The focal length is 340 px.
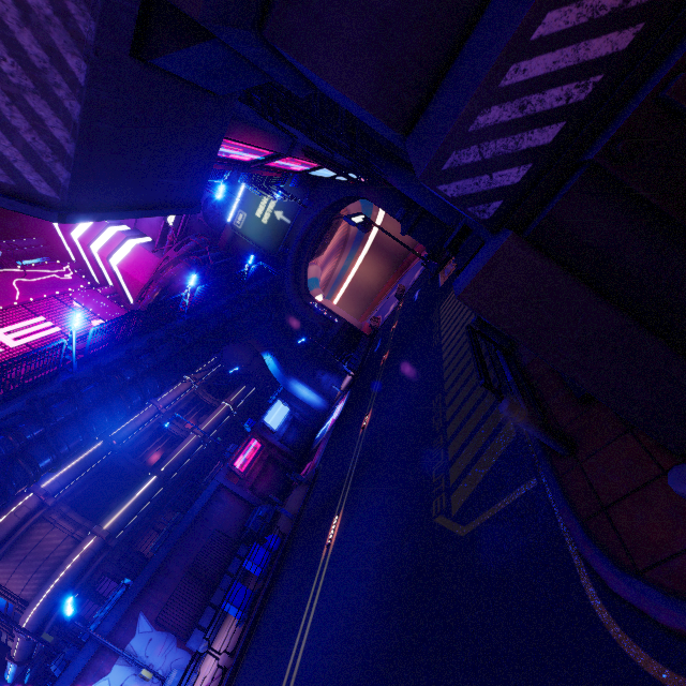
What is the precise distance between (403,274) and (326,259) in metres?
13.3

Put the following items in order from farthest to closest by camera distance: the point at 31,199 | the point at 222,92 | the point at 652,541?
the point at 222,92 > the point at 31,199 > the point at 652,541

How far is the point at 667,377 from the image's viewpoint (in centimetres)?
309

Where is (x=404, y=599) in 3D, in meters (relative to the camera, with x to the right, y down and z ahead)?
(1.08, 4.50, 6.01)

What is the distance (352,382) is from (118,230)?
103 feet

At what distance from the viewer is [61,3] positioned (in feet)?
11.3

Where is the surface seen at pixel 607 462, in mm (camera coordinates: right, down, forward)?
(3077, 1392, 3994)

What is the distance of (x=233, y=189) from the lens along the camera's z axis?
35.9 meters

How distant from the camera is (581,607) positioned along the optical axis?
3.49 m

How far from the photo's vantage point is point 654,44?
104 inches

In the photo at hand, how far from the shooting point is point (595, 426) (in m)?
4.45

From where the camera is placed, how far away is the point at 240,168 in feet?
40.0

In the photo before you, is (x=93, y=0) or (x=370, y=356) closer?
(x=93, y=0)

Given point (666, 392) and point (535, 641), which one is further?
point (535, 641)

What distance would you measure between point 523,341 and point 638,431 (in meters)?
2.02

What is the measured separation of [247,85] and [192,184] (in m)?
2.16

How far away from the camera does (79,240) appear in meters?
37.3

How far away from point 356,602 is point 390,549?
132 cm

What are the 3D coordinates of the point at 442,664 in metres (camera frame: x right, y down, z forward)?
(1.31, 4.24, 4.54)

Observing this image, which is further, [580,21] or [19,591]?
[19,591]

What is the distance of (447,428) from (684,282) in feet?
20.7

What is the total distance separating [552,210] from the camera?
2.94 m

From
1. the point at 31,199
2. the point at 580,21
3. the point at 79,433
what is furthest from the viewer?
the point at 79,433
